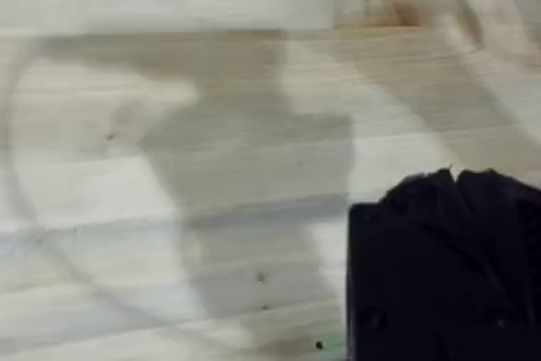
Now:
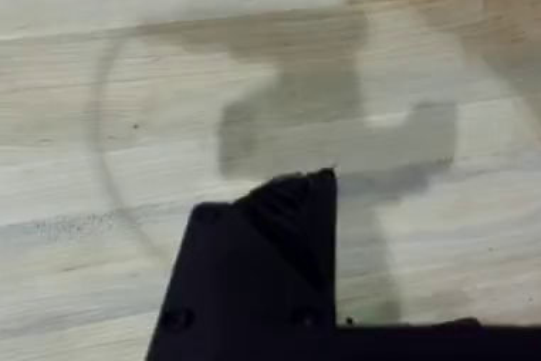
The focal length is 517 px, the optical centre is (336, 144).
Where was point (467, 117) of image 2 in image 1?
[441, 145]
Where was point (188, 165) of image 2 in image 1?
[161, 182]
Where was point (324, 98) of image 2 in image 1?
[305, 120]
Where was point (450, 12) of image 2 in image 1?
[430, 43]
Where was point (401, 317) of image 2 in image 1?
hidden
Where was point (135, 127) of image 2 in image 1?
[107, 139]
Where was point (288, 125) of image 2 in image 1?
[268, 145]
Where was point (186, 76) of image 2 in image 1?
[166, 89]
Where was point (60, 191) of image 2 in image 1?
[17, 205]
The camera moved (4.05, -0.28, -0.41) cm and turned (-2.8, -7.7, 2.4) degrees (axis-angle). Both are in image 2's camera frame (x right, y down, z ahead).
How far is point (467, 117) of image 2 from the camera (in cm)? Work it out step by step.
In image 1: (441, 145)
Lens distortion: small
Without the rotation = (441, 145) rotated by (2.8, 7.7, -2.4) degrees = (515, 113)
Parallax in x = 515 - 467 = 48 px
Pixels from centre = 515 - 336 = 179 px
Depth = (focal length × move right - pixels from centre × move ahead) / parallax = (517 × 4.05 - 179 × (-0.41)) / 48 = (2093.85 - (-73.39)) / 48 = 2167.24 / 48 = 45.2 cm
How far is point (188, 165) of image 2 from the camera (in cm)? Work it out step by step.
In image 1: (161, 182)
Lens distortion: small
Without the rotation = (161, 182) rotated by (2.8, 7.7, -2.4) degrees = (237, 161)
Parallax in x = 237 - 188 = 49 px
Pixels from centre = 237 - 336 = -99 px
Depth = (focal length × move right - pixels from centre × move ahead) / parallax = (517 × 4.05 - (-99) × (-0.41)) / 49 = (2093.85 - 40.59) / 49 = 2053.26 / 49 = 41.9 cm
